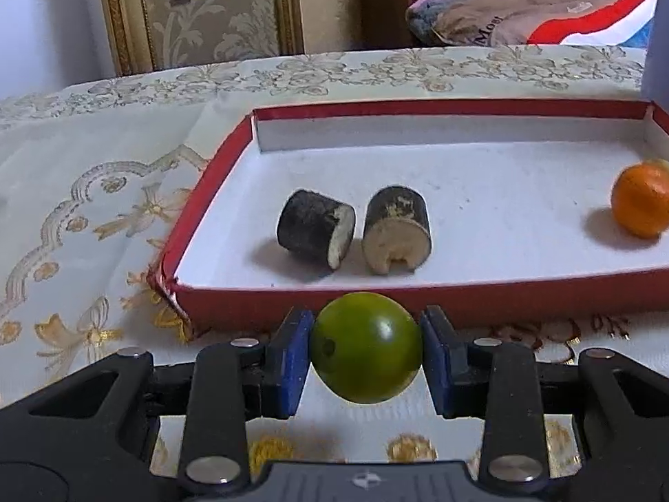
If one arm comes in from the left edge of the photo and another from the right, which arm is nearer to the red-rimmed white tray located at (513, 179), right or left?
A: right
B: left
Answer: A
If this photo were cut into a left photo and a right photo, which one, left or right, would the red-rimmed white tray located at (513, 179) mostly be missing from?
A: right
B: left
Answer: B
